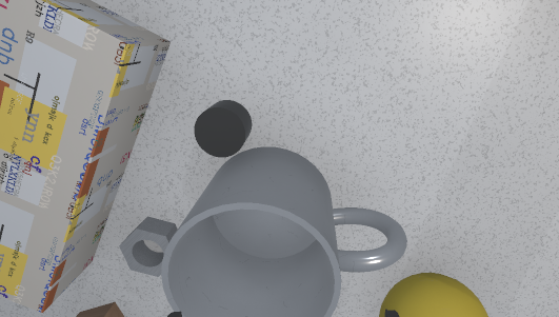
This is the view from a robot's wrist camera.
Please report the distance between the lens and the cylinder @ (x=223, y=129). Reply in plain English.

The camera's distance to the cylinder @ (x=223, y=129) comes out to 8.0 inches.

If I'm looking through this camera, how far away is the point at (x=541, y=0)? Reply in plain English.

The depth of the point at (x=541, y=0) is 7.5 inches.

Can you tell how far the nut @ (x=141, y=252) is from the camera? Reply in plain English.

The range from the camera to the nut @ (x=141, y=252) is 9.8 inches.

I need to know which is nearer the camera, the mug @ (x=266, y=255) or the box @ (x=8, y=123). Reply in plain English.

For the mug @ (x=266, y=255) versus the box @ (x=8, y=123), closer to the camera is the box.

